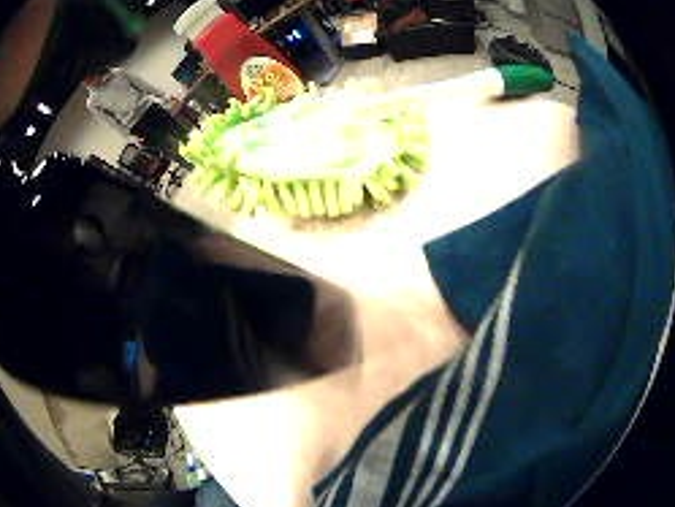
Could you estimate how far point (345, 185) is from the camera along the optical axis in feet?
0.36

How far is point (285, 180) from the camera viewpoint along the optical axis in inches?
4.25

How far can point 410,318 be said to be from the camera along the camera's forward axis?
104 millimetres

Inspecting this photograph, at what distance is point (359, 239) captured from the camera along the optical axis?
0.13 meters

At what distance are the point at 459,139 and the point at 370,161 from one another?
77 mm

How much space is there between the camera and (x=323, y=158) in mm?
109

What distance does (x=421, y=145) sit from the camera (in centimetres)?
12.2

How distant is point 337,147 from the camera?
113 mm

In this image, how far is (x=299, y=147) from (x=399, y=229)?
0.08 meters

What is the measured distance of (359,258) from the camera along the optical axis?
0.13 metres

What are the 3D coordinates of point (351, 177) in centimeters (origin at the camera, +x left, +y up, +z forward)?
(-0.8, 4.2, 10.9)

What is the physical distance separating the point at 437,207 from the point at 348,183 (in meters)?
0.06

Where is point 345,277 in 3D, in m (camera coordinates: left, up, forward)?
(-0.005, -0.015, 0.128)

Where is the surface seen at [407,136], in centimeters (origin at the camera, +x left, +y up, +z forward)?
(-4.9, 7.6, 12.1)

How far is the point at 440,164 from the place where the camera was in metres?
0.12
